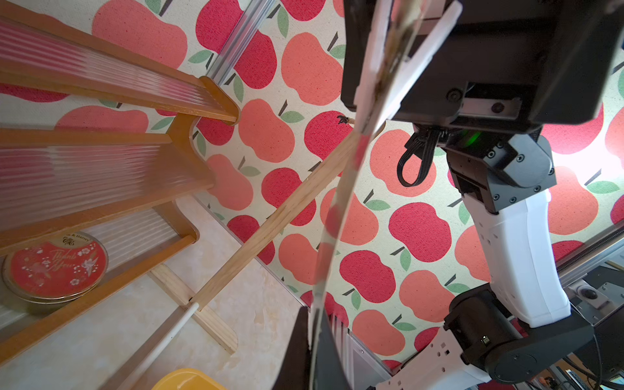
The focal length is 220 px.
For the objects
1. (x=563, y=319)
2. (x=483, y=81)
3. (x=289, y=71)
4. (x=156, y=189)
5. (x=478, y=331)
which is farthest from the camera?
(x=289, y=71)

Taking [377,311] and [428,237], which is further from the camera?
[377,311]

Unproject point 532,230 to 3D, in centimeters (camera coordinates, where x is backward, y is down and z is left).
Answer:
(-21.1, 3.6, -21.7)

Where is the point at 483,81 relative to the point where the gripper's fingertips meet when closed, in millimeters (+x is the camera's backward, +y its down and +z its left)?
(-19, -104, -92)

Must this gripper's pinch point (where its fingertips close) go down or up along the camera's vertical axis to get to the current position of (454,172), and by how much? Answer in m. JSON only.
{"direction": "up", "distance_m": 0.071}

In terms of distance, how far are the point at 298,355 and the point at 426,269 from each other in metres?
0.701

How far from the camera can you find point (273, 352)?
0.478 meters

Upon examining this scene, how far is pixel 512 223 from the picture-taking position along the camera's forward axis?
0.698 feet

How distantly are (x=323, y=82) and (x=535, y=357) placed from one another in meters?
0.606

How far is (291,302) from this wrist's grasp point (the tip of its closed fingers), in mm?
590

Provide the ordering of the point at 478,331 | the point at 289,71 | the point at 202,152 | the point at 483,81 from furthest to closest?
the point at 202,152, the point at 289,71, the point at 478,331, the point at 483,81

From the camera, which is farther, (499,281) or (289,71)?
(289,71)

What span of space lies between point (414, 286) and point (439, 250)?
13.0 centimetres

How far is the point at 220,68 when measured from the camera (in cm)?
59.7

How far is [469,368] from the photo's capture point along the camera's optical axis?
0.976 ft

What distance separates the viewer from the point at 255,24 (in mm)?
574

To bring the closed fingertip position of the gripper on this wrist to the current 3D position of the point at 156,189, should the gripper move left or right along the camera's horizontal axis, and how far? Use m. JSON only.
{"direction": "left", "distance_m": 0.245}

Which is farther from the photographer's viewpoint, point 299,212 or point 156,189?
point 156,189

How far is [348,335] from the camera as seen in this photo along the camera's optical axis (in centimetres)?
70.8

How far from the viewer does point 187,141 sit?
463 millimetres

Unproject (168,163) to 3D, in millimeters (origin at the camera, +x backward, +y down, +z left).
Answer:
(-417, -50, 267)

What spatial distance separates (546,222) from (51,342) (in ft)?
1.876

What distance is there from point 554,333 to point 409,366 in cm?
21.7

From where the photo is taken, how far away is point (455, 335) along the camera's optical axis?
32.7 centimetres

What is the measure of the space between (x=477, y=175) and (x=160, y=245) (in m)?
0.554

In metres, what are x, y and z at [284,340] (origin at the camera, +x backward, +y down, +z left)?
(-0.522, 0.335, 0.056)

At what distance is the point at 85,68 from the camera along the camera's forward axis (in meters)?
0.215
